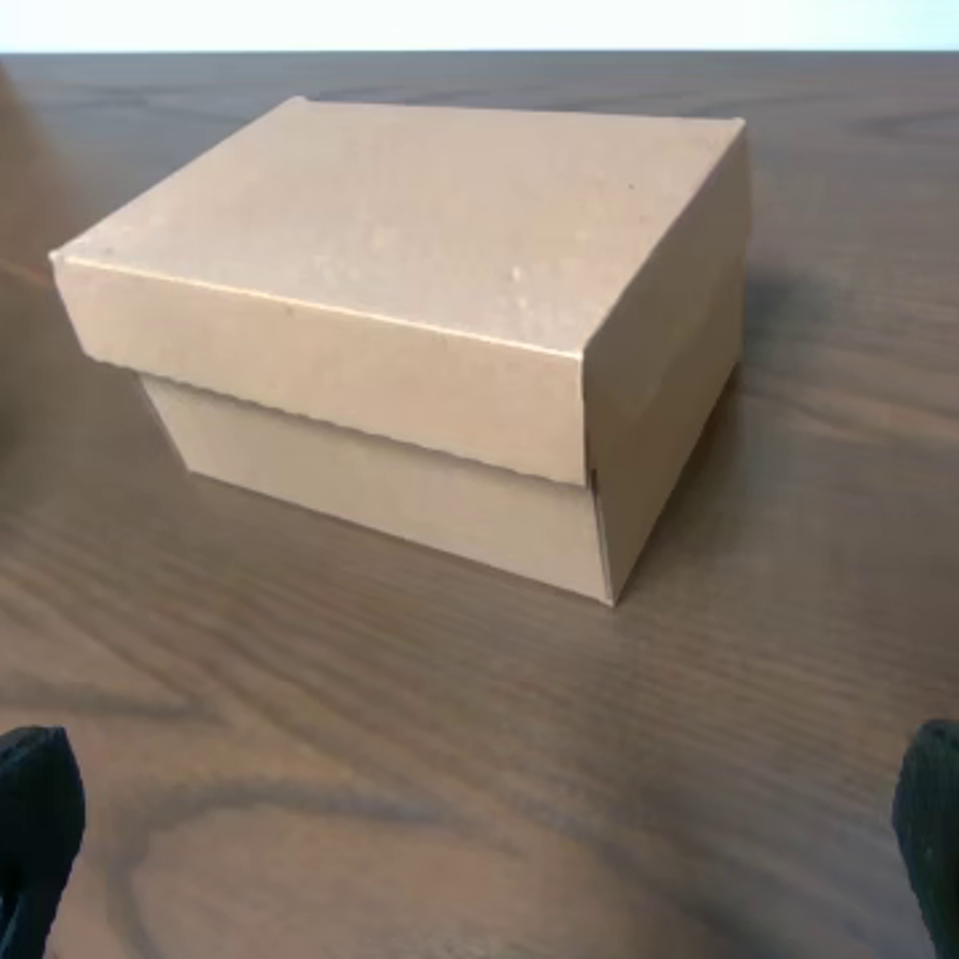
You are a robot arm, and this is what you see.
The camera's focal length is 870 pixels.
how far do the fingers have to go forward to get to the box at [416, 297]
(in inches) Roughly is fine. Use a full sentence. The forward distance from the fingertips along the gripper's pointing direction to the box at [416, 297] is 6 inches.
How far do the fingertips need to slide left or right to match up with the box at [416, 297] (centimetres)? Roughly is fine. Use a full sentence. The lateral move that lines the hand up with the box at [416, 297] is 2 centimetres to the left.
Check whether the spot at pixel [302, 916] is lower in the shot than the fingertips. Yes.
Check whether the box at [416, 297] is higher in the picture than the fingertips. Yes.
